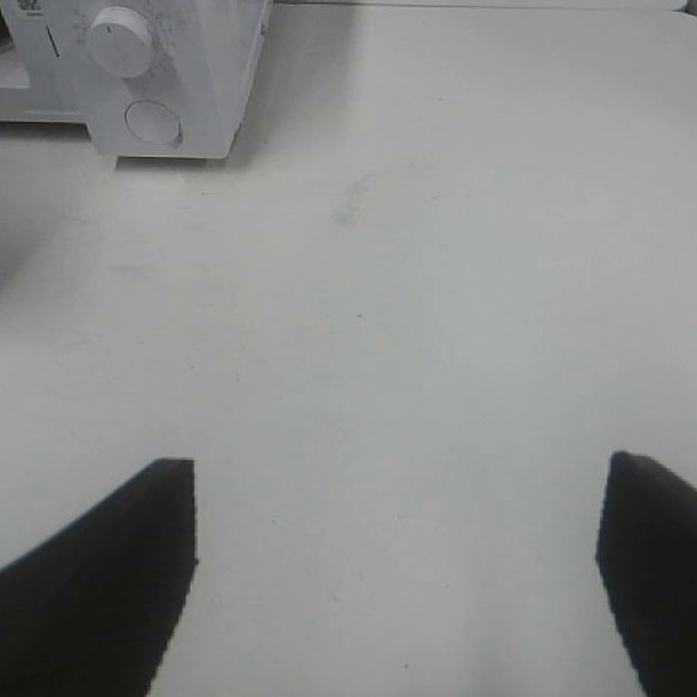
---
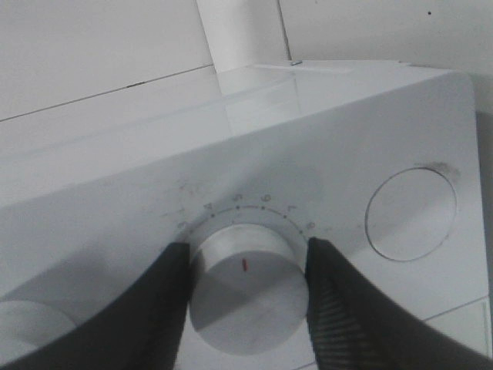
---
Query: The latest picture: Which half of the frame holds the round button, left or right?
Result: Right.
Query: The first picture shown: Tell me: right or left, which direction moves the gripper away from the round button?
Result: Right.
